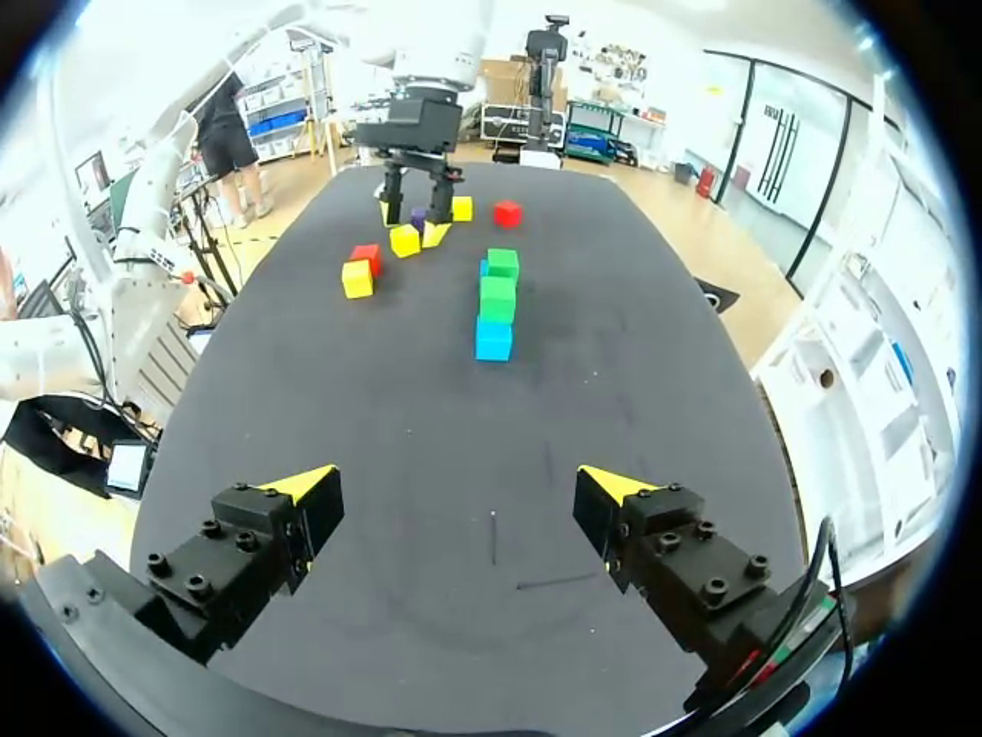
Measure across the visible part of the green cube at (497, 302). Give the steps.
Actual size ≈ 4.1 cm
Endpoints: (496, 321), (499, 276)
Size in the image = √((499 − 496)² + (321 − 276)²) = 45 px
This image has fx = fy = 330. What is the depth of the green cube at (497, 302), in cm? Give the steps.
Depth = focal length × actual size ÷ size in the image = 330 × 4.1 ÷ 45 = 30.1 cm
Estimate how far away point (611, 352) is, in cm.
31.4
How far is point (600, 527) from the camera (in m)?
0.079
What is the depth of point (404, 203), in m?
0.517
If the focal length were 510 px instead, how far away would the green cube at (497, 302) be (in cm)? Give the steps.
Depth = focal length × actual size ÷ size in the image = 510 × 4.1 ÷ 45 = 46.5 cm
